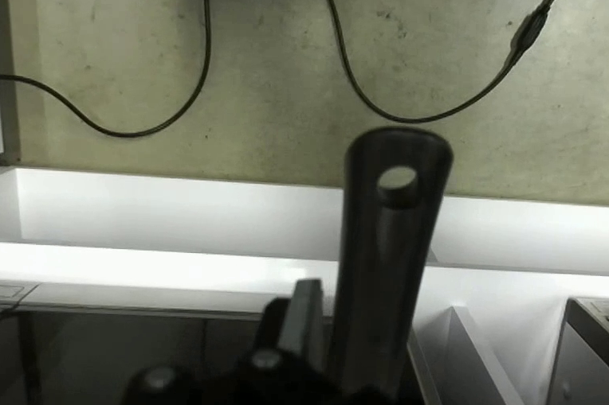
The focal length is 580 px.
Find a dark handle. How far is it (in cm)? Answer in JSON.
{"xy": [390, 211], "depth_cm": 16.7}
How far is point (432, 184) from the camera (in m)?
0.165
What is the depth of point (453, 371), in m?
0.676
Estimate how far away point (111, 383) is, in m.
0.505
